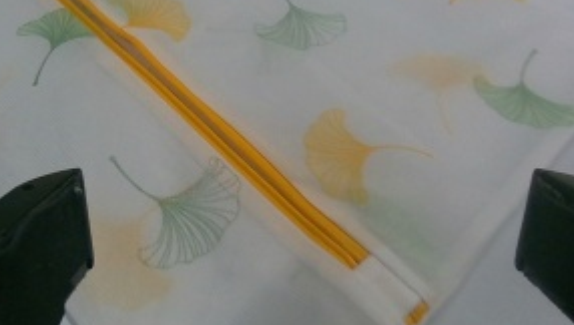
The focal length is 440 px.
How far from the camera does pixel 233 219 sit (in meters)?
0.19

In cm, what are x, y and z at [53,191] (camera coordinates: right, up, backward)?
(-4.0, -0.5, -7.3)

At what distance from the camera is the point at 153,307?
0.16m

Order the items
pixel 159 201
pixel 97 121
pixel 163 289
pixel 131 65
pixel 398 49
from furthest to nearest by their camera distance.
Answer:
pixel 398 49
pixel 131 65
pixel 97 121
pixel 159 201
pixel 163 289

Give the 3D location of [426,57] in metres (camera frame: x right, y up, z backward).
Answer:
(0.081, 0.061, -0.258)

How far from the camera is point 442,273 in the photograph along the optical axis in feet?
0.61

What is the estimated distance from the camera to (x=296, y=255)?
18.2 cm

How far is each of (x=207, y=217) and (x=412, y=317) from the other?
92mm

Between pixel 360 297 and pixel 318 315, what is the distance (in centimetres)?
1.9

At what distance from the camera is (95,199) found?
18.6 centimetres

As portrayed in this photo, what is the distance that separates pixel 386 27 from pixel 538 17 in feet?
0.35

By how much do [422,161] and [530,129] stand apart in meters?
0.07

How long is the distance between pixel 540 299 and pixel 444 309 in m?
0.04

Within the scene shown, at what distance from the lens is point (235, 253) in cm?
17.9

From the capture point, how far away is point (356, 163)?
8.24 inches

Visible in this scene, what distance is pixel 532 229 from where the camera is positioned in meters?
0.08

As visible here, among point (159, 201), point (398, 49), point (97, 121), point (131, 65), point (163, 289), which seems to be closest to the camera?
point (163, 289)

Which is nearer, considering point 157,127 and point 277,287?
point 277,287

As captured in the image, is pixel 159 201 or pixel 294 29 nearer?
pixel 159 201

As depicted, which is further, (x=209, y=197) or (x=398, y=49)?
(x=398, y=49)

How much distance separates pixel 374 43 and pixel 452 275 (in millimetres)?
141

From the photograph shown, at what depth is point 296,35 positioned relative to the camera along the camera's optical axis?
0.845 feet

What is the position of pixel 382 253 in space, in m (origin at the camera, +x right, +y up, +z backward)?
(0.040, -0.038, -0.186)
